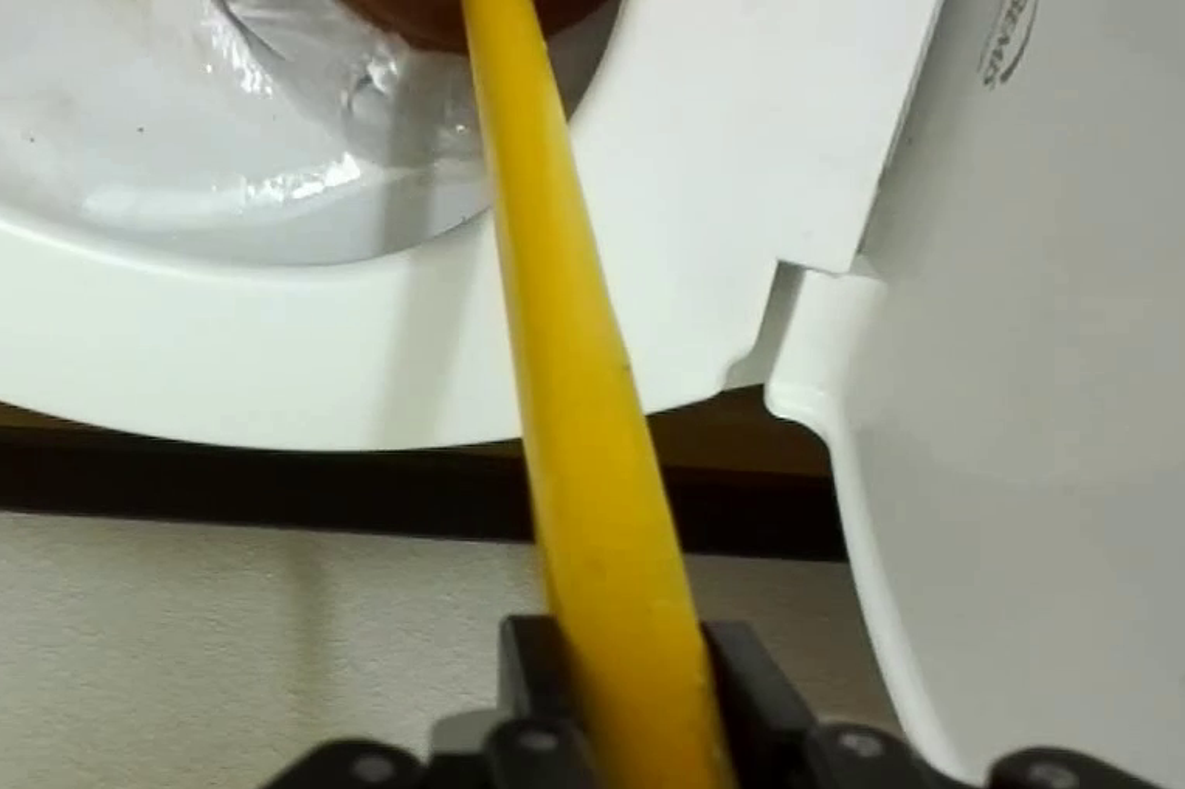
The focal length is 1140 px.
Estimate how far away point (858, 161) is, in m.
0.350
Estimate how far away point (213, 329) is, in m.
0.413
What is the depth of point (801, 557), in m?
0.875
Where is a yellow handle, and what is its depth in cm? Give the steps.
Location: (616, 583)
Edge pixels: (531, 489), (654, 457)
Span in pixels = √((654 − 531)² + (489 − 457)²) = 127 px
Actual span ≈ 1.9 cm
Distance = focal length × actual span ÷ span in pixels = 1140 × 1.9 ÷ 127 = 17.1 cm
